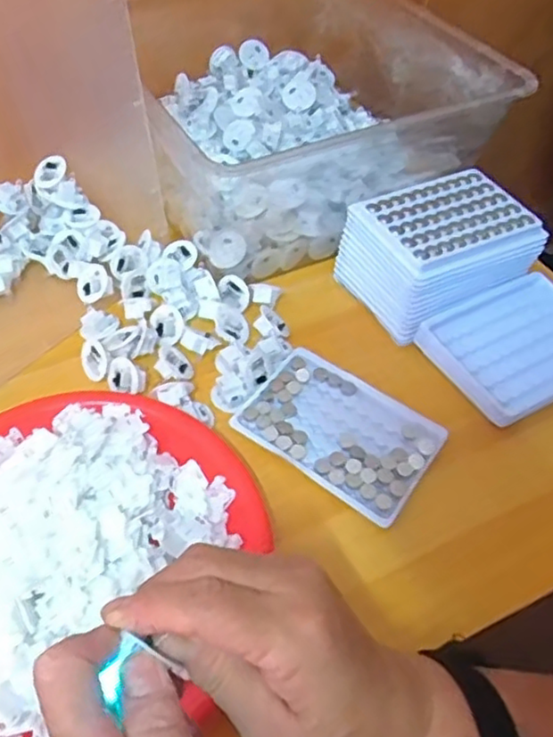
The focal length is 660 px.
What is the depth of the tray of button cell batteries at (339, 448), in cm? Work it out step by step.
Edges: (266, 380), (419, 482)
True size ~ 13.2 cm
Size in pixels = sqrt((419 - 266)**2 + (482 - 380)**2) = 184 px
Distance = focal length * true size / size in pixels = 660 * 13.2 / 184 = 47.3 cm
